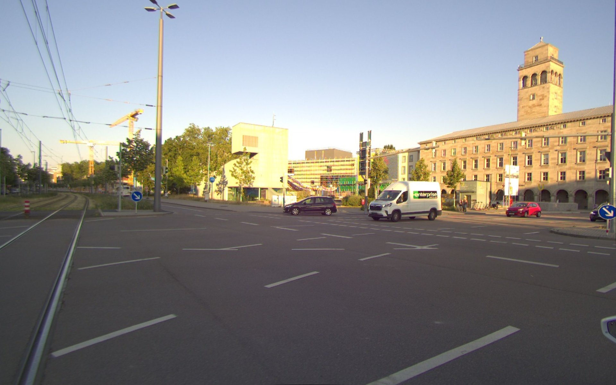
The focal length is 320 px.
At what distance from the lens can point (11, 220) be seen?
13.5 m

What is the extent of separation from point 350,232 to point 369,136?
62.7ft

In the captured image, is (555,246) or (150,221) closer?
(555,246)

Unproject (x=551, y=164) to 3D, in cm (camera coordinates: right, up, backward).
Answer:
(5859, 698, -7660)

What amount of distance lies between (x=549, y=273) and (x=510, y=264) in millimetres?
877

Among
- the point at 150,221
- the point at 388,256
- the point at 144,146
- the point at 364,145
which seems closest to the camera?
the point at 388,256

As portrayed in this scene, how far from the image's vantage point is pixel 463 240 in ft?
38.4

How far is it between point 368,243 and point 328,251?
2.05 metres

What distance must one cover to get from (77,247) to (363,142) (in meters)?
26.8

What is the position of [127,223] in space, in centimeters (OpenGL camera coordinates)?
(-793, -121, -1372)

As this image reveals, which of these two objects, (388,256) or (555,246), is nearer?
(388,256)

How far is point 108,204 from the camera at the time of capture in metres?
24.3

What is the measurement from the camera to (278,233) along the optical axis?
41.4ft

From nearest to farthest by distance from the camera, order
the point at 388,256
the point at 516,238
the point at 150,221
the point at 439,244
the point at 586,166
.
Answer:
1. the point at 388,256
2. the point at 439,244
3. the point at 516,238
4. the point at 150,221
5. the point at 586,166

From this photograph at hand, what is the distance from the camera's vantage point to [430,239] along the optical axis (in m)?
11.6

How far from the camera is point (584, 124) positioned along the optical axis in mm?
71430

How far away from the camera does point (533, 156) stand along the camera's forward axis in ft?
261

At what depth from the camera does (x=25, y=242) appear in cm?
864

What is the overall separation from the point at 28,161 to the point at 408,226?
6385cm

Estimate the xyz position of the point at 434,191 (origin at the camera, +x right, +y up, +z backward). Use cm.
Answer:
(893, 27, -2277)

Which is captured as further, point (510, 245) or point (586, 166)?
point (586, 166)

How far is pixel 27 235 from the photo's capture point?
9718 mm

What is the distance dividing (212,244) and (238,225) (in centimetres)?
553
